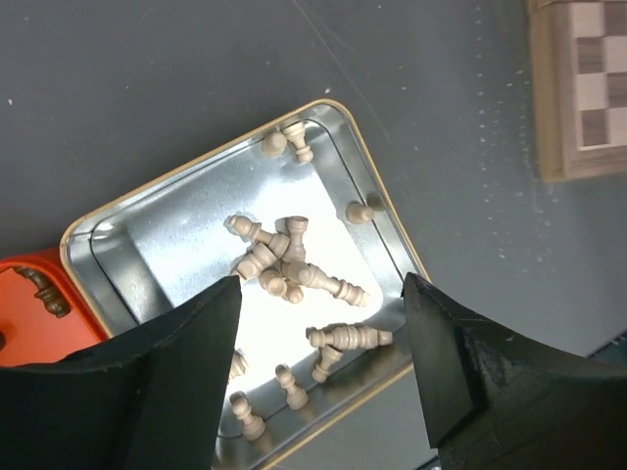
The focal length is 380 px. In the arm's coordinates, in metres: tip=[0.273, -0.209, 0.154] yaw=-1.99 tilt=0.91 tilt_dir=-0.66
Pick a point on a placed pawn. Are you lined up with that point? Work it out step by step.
Placed pawn: at (297, 396)
Spot straight below the gripper: (273, 264)
Offset right in the image ≈ 0.018 m
Offset up in the image ≈ -0.096 m
Image right, in the arm's axes = (cos(yaw), sin(yaw)) = (cos(-1.99), sin(-1.99)) = (-0.407, -0.913)
Image up, in the arm's axes = (-sin(yaw), cos(yaw)) = (0.913, -0.407)
Move = offset right · image right + offset up · image up = 0.018 · (-0.407, -0.913) + (-0.096) · (0.913, -0.407) = (-0.095, 0.023) m
New position = tip + move = (0.273, -0.209) + (-0.095, 0.023) = (0.178, -0.186) m
Length of the move = √((-0.095)² + 0.023²) = 0.098 m
Lined up (within 0.02 m)? 0.098 ≥ 0.02, so no
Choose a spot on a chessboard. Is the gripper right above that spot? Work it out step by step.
Chessboard: at (578, 39)
Spot straight below the gripper: (273, 264)
Offset right in the image ≈ 0.252 m
Offset up in the image ≈ 0.180 m
Image right, in the arm's axes = (cos(yaw), sin(yaw)) = (cos(-1.99), sin(-1.99)) = (-0.407, -0.913)
Image up, in the arm's axes = (-sin(yaw), cos(yaw)) = (0.913, -0.407)
Move = offset right · image right + offset up · image up = 0.252 · (-0.407, -0.913) + 0.180 · (0.913, -0.407) = (0.062, -0.303) m
New position = tip + move = (0.273, -0.209) + (0.062, -0.303) = (0.335, -0.512) m
Length of the move = √(0.062² + (-0.303)²) = 0.309 m
Lined up (within 0.02 m)? 0.309 ≥ 0.02, so no
